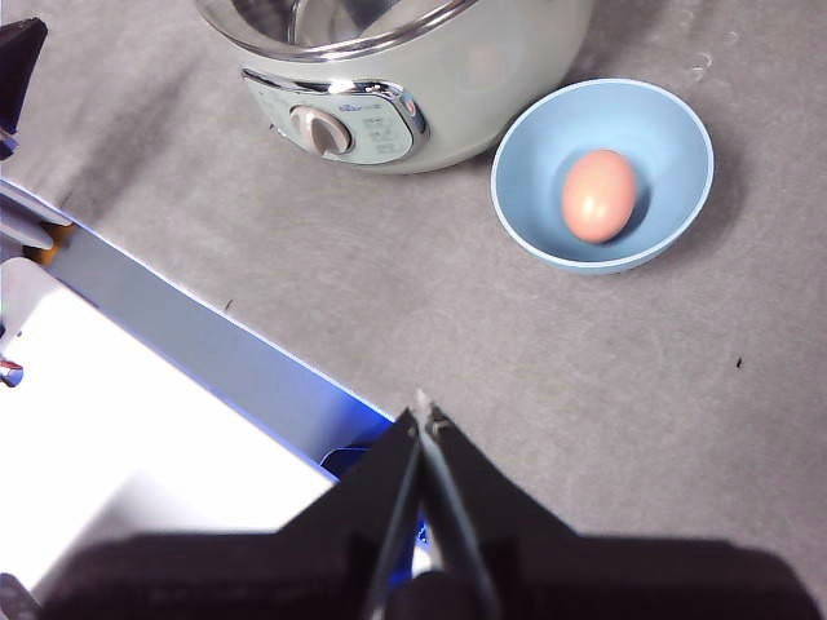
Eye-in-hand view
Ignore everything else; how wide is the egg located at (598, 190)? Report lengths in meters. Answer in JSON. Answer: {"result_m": 0.042}
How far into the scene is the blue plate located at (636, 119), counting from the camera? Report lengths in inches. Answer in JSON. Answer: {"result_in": 14.0}
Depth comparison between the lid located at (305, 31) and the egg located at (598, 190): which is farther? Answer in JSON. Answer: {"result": "lid"}
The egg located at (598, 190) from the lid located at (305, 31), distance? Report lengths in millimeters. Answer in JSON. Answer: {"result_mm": 238}
